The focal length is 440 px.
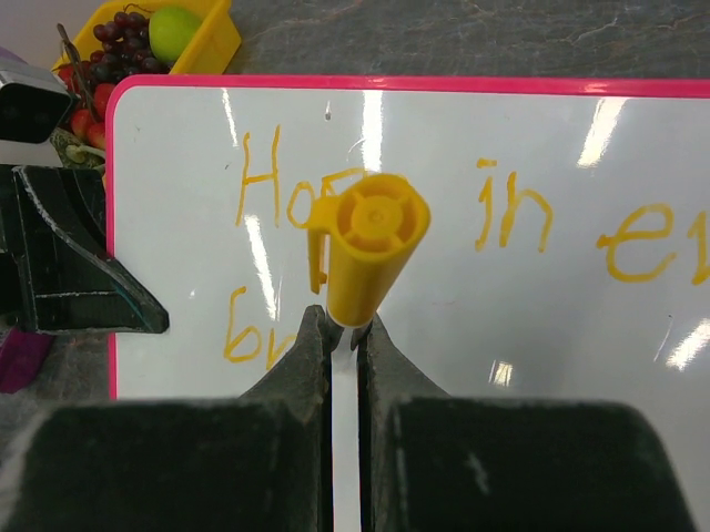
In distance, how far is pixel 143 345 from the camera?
0.262m

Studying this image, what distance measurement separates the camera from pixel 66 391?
0.417 meters

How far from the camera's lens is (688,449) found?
0.503 feet

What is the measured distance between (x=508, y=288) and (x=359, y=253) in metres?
0.129

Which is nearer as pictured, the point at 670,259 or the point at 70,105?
the point at 670,259

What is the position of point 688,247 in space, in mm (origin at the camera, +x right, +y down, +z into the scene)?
(116, -7, 148)

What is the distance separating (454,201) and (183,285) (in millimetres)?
157

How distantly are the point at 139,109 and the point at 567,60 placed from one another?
0.368 meters

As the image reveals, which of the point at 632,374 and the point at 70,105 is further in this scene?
the point at 70,105

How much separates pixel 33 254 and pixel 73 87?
37.1cm

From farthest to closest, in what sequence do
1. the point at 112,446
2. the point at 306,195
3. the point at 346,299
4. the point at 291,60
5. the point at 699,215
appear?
the point at 291,60 → the point at 306,195 → the point at 699,215 → the point at 346,299 → the point at 112,446

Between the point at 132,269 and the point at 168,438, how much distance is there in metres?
0.253

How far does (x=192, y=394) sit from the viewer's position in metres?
0.252

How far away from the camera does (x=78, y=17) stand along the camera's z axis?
63.4cm

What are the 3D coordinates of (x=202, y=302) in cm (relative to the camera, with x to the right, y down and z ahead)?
(-8.4, 2.0, 24.0)

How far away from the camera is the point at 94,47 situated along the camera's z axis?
0.620m

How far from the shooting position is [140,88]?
0.235m

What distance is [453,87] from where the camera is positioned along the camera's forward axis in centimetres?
17.2

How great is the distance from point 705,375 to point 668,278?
0.116 feet

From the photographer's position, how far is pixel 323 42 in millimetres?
521

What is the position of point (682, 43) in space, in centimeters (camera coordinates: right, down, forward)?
(28.0, -19.0, 36.5)

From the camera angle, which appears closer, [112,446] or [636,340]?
[112,446]

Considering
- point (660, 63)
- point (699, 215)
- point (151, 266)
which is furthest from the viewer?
point (660, 63)
